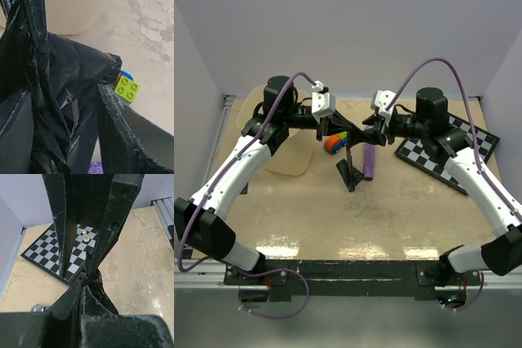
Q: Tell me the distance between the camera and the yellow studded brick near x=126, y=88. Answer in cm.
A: 49.7 cm
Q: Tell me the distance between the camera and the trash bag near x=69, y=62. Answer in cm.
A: 16.8 cm
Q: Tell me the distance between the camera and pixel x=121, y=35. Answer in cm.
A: 57.3 cm
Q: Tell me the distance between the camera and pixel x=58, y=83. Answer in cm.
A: 16.2 cm
